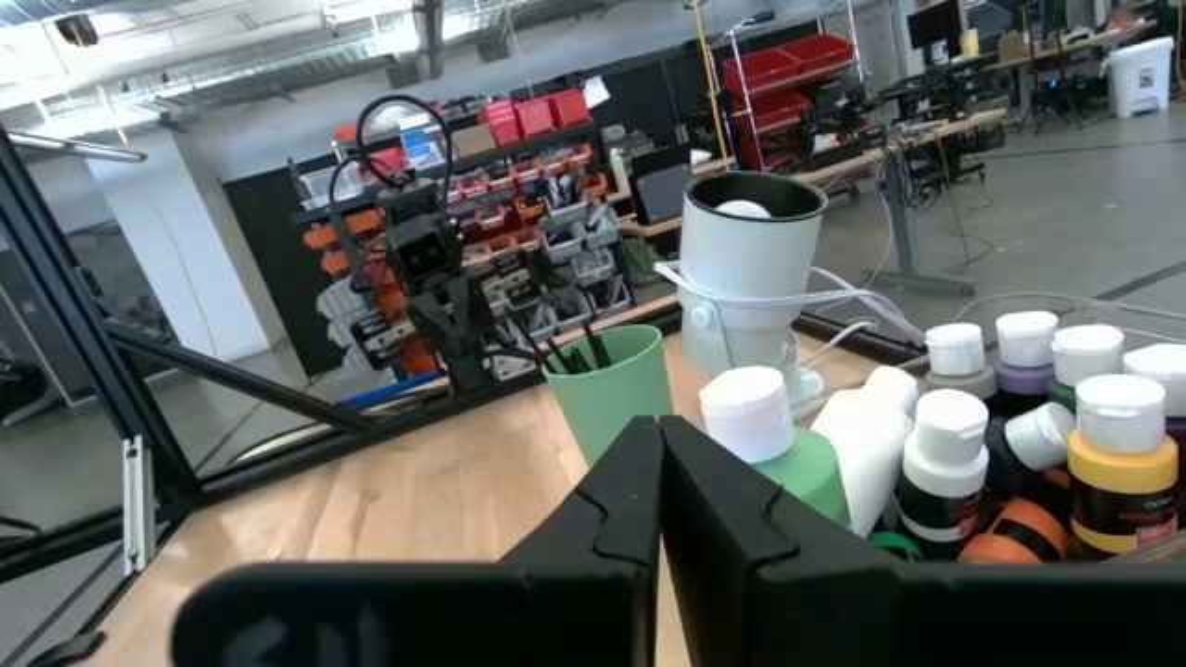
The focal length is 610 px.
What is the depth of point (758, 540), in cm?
6.3
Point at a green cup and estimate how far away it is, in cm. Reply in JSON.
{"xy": [619, 391], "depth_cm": 38.9}
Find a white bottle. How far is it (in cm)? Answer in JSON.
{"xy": [862, 419], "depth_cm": 30.2}
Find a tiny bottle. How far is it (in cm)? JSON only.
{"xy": [946, 456], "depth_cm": 26.7}
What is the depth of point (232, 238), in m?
4.524
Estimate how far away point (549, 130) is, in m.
2.189
